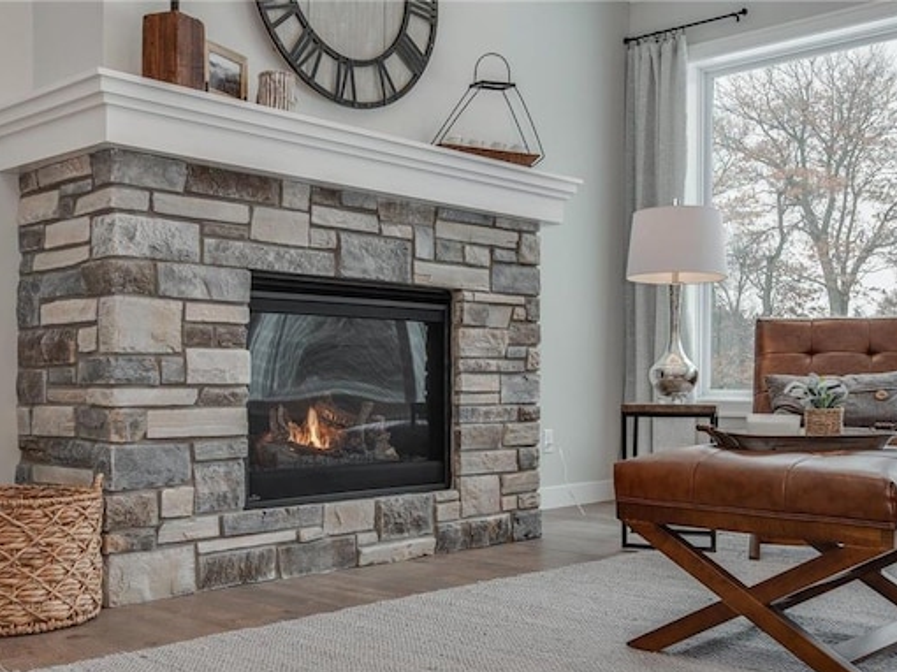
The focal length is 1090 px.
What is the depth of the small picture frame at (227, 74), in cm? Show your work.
Edges: (207, 42), (246, 100)
True span ≈ 22.3 cm
Apparent span = √((246 - 207)² + (100 - 42)²) = 70 px
Depth = focal length × true span / apparent span = 1090 × 22.3 / 70 = 347.2 cm
